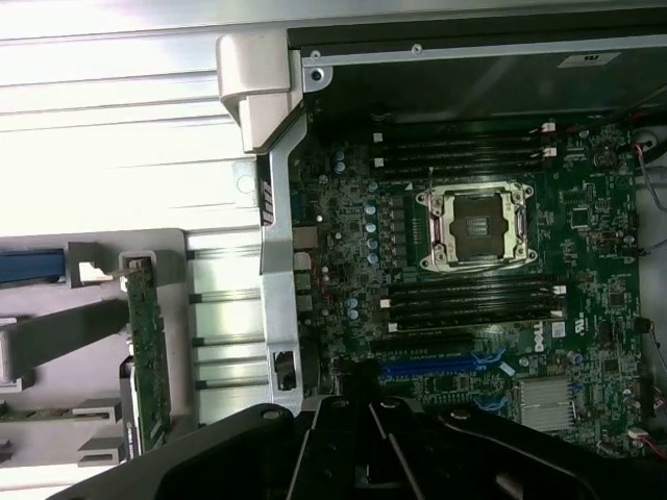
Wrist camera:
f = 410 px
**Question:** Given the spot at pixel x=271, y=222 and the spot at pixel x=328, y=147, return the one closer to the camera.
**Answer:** spot at pixel x=271, y=222

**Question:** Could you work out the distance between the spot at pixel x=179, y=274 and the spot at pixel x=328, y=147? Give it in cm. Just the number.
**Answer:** 17.2

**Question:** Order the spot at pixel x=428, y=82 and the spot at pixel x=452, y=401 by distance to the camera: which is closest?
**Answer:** spot at pixel x=428, y=82

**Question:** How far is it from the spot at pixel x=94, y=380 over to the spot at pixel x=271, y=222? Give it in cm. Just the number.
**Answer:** 26.9

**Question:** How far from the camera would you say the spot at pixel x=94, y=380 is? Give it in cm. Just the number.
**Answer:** 36.6

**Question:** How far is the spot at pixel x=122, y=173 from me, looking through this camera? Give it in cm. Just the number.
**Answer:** 36.6

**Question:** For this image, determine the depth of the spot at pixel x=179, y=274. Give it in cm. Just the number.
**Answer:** 36.5

